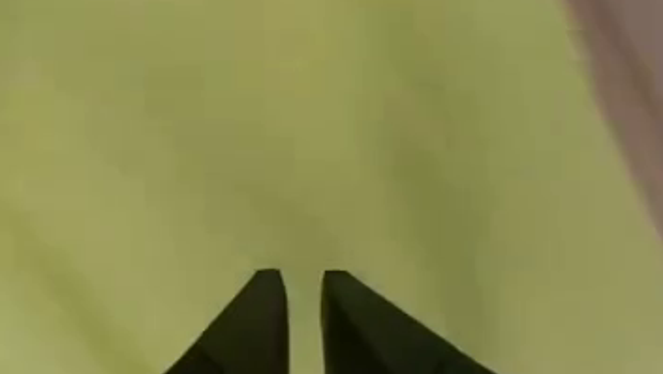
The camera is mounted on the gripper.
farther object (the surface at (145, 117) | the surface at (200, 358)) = the surface at (145, 117)
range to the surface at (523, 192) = 14cm
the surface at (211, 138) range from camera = 13cm
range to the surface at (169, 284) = 14cm
